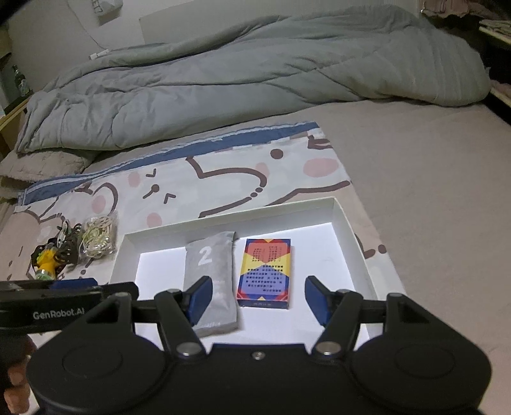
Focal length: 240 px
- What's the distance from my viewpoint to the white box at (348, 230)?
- 27.7 cm
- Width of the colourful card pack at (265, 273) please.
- 6.2 cm
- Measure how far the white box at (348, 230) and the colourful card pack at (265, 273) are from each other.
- 11.3 cm
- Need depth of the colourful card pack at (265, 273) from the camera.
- 27.9 cm
